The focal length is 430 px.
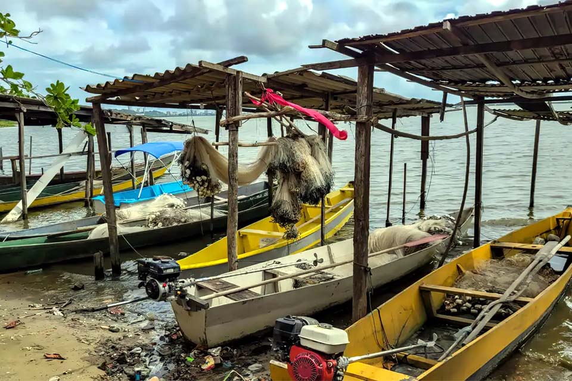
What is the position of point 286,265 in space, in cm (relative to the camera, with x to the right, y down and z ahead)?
(0, 106, 613)

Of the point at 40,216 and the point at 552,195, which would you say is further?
the point at 552,195

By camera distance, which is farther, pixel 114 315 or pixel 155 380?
pixel 114 315

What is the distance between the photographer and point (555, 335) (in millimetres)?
5902

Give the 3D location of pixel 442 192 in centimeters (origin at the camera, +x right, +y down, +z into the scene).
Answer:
(692, 9, 1920)

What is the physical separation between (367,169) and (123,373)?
3.50 m

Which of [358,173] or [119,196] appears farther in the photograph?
[119,196]

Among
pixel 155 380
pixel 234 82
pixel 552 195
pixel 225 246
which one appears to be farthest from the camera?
pixel 552 195

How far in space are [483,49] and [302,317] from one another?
302cm

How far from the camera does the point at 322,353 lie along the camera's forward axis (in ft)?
10.3

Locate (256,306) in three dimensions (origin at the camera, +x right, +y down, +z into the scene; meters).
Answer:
(-0.37, 1.45, 5.42)

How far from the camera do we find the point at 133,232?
1004cm

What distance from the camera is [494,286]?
6.29 metres

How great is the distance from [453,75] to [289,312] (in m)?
3.86

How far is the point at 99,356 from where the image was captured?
199 inches

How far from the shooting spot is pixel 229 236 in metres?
6.48

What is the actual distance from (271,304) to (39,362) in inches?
106

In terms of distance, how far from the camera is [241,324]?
5344mm

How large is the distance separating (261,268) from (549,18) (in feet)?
14.3

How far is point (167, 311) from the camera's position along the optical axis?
670 centimetres

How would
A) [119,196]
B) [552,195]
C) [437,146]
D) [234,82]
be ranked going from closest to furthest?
[234,82], [119,196], [552,195], [437,146]

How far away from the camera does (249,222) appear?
13.1m

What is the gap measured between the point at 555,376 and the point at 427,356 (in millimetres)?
1496
